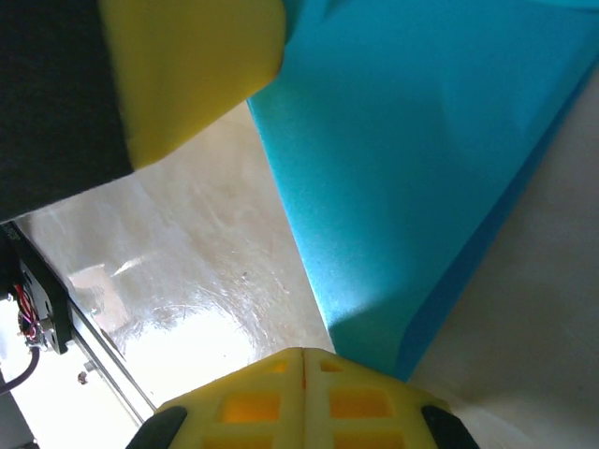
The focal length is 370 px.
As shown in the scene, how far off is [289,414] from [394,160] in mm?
50

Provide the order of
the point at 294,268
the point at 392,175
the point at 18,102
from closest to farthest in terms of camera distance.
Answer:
the point at 18,102 → the point at 392,175 → the point at 294,268

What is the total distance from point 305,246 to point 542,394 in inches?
2.24

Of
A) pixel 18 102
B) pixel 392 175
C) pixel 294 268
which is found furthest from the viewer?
pixel 294 268

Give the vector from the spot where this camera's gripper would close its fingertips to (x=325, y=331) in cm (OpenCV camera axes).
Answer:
(0.6, -0.7, 0.8)

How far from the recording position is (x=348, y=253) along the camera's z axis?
8.3 centimetres

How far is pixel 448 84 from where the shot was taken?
0.203 ft

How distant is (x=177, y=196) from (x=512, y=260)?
10.6cm

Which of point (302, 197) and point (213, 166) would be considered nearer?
point (302, 197)

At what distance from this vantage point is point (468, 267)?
0.07 metres

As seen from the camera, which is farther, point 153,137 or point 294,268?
point 294,268

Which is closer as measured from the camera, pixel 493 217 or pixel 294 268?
pixel 493 217

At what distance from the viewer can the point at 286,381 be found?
0.07 metres

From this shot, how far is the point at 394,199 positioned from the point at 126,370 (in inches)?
8.54

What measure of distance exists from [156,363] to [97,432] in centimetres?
20.8

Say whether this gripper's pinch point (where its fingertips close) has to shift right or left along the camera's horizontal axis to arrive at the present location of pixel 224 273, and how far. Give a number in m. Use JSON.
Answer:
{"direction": "left", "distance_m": 0.026}

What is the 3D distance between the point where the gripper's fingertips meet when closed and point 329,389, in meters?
0.02

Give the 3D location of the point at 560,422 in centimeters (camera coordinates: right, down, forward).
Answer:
(4.9, 3.6, 6.8)

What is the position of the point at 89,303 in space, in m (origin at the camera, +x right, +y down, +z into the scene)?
(-0.135, 0.048, 0.234)

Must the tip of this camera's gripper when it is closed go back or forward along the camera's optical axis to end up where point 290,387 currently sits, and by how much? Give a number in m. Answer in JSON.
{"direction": "back", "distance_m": 0.023}

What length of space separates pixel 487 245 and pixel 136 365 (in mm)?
206

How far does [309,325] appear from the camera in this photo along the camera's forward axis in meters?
0.10

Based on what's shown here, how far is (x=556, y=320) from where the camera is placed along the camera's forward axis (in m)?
0.06

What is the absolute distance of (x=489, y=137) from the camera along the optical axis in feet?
0.20

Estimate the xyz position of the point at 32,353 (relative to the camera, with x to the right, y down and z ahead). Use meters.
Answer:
(-0.265, 0.124, 0.361)

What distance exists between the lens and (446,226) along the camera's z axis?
2.70 inches

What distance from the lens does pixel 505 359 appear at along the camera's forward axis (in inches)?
2.80
